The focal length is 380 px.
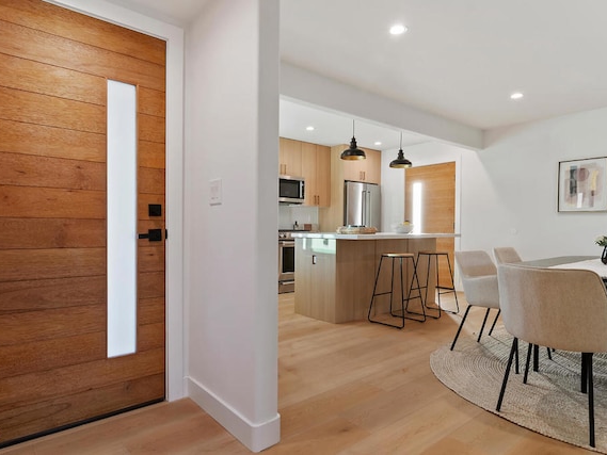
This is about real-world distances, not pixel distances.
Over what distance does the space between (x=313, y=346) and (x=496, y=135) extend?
431cm

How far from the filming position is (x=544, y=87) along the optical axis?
13.0ft

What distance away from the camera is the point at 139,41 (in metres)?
2.10

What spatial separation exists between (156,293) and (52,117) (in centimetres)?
107

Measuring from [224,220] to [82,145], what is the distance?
838mm

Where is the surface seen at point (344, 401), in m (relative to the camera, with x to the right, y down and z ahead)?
(0.24, 1.02, 2.21)

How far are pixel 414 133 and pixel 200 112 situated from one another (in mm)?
3316

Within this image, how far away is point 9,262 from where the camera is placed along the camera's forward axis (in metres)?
1.73

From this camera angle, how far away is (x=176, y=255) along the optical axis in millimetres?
2238

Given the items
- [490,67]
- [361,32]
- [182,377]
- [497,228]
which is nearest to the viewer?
[182,377]

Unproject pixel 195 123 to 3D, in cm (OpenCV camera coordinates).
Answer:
(-64, -62, 222)

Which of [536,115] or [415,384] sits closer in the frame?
[415,384]

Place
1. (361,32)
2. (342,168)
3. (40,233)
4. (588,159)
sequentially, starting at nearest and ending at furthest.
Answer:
(40,233) < (361,32) < (588,159) < (342,168)

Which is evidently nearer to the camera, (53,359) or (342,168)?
(53,359)

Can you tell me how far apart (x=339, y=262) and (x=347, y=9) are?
2382 mm

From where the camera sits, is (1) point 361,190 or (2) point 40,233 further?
(1) point 361,190

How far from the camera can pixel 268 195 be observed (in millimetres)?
1751

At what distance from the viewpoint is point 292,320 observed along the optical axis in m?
4.14

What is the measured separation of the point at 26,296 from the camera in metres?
1.78

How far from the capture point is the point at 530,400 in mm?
2245

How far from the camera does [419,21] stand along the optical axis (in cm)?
266

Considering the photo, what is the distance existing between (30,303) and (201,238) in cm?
88

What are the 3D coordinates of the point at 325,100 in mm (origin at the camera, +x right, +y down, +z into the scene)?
(218, -1247, 3693)
